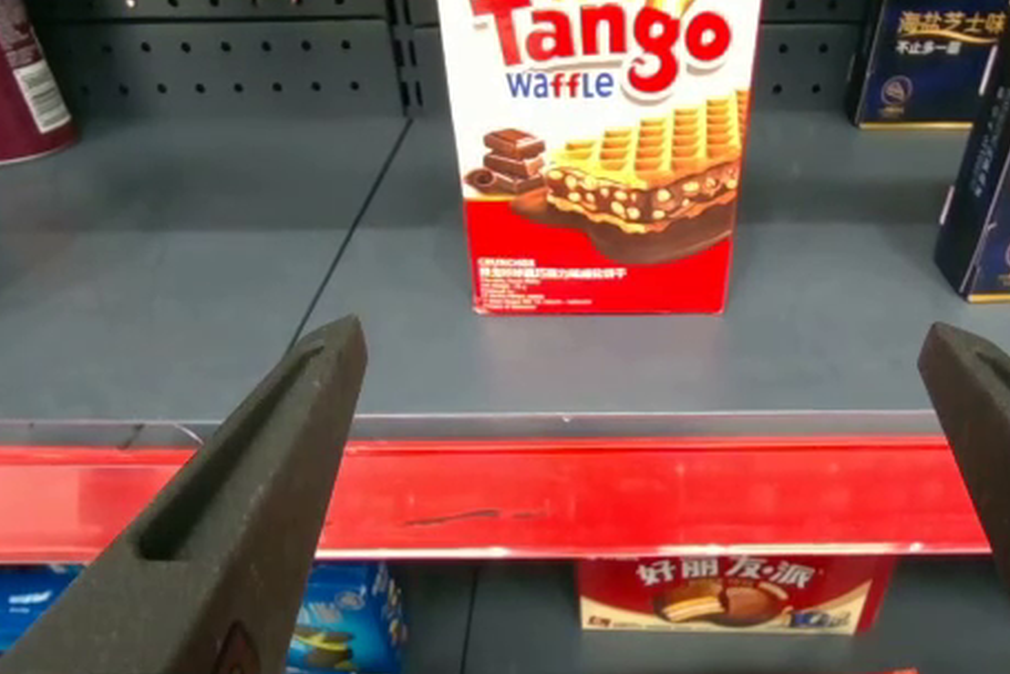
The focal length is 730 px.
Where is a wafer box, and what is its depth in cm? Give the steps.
Pixel: (596, 52)
Opposite edges: (457, 140), (743, 140)
Span in pixels = 743 - 457 = 286 px
True span ≈ 9.4 cm
Distance = focal length × true span / span in pixels = 730 × 9.4 / 286 = 24.0 cm
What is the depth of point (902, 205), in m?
0.348
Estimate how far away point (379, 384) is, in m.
0.248
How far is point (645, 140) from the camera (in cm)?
23.7
